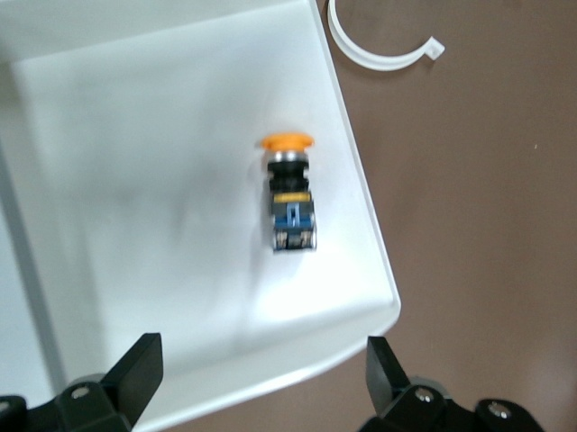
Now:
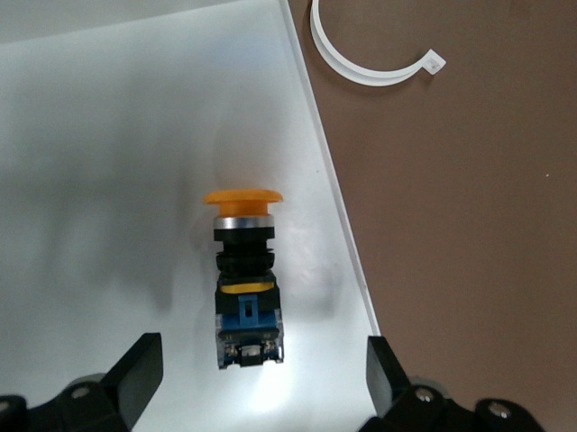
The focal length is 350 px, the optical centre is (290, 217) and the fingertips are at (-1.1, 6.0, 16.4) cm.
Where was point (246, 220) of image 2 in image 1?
[289, 156]
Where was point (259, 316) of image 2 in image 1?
[300, 217]
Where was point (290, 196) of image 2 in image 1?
[318, 145]
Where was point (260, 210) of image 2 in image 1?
[298, 150]
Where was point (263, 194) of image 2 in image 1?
[301, 138]
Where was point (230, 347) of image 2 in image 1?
[280, 239]
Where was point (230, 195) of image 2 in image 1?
[278, 139]
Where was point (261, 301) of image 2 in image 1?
[301, 207]
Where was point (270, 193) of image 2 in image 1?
[305, 138]
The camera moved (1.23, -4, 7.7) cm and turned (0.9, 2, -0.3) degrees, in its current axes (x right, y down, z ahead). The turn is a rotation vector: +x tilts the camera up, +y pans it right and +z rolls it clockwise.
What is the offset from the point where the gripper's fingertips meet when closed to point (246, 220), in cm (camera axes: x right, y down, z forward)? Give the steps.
Match in image 1: (289, 156)
Lens distortion: small
Corrected for the turn = (289, 156) rotated by (-0.9, -2, 0.3) degrees = (277, 162)
Disparity in y = 162 - 220 = -58 px
Pixels from centre = 162 - 217 = -55 px
Depth = (focal length · move down - pixels from centre · move ahead) / disparity = (350 · (-4) - (-55) · 7.7) / (-58) = (-1400 - (-423.5)) / (-58) = -976.5 / (-58) = 16.8 cm
Right of the camera = (x - centre x) · depth / focal length = (246 - 290) · 16.8 / 350 = -2.1 cm
Down from the camera = (y - centre y) · depth / focal length = (220 - 217) · 16.8 / 350 = 0.1 cm
Offset = (right, down, depth) - fingertips = (-2.1, 0.1, 16.8) - (-1.1, 6.0, 16.4) = (-1.0, -5.9, 0.4) cm
Between the fingers? no
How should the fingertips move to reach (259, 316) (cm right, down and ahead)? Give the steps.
Match in image 1: (300, 217)
Lens distortion: small
Corrected for the turn = (300, 217) rotated by (-0.9, -2, 0.3) degrees = (288, 223)
Disparity in y = 223 - 316 = -93 px
Pixels from centre = 223 - 217 = 6 px
Depth = (focal length · move down - pixels from centre · move ahead) / disparity = (350 · (-4) - 6 · 7.7) / (-93) = (-1400 - 46.2) / (-93) = -1446.2 / (-93) = 15.6 cm
Right of the camera = (x - centre x) · depth / focal length = (259 - 290) · 15.6 / 350 = -1.4 cm
Down from the camera = (y - centre y) · depth / focal length = (316 - 217) · 15.6 / 350 = 4.4 cm
Offset = (right, down, depth) - fingertips = (-1.4, 4.4, 15.6) - (-1.1, 6.0, 16.4) = (-0.3, -1.6, -0.8) cm
Between the fingers? maybe
